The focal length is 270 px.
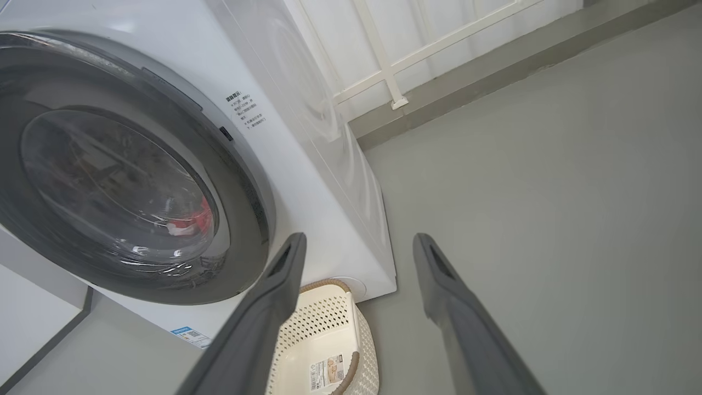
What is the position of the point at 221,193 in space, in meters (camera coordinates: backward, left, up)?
(-0.376, 0.181, 0.006)

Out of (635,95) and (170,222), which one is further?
(635,95)

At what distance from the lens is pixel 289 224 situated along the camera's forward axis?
0.468 metres

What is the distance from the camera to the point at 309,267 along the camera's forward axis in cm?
53.8

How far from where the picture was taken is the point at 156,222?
1.849ft

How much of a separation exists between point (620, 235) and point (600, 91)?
0.522 metres

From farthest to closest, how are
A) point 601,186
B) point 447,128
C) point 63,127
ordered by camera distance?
point 447,128
point 601,186
point 63,127

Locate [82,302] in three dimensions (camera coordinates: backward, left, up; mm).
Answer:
(-1411, 1465, -564)

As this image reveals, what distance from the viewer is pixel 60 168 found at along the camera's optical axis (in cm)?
43.7

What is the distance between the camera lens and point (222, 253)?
458 mm

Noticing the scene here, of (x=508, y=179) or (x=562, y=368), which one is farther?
(x=508, y=179)

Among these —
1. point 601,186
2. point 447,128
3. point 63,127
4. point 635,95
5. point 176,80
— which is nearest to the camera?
point 176,80

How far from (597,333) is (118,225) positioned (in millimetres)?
852

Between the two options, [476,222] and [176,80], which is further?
[476,222]

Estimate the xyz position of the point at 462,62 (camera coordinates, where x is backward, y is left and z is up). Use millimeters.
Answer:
(-1194, -497, 608)

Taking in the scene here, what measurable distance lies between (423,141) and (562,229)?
0.575 meters

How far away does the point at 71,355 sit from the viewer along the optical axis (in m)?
1.221

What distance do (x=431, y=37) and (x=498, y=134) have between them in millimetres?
531

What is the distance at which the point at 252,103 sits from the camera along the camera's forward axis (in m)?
0.344

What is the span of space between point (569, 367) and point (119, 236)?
79.8 centimetres

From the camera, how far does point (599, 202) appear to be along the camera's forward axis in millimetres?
527

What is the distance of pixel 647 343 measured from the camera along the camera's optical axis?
35.0 cm

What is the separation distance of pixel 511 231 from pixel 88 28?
0.757 m
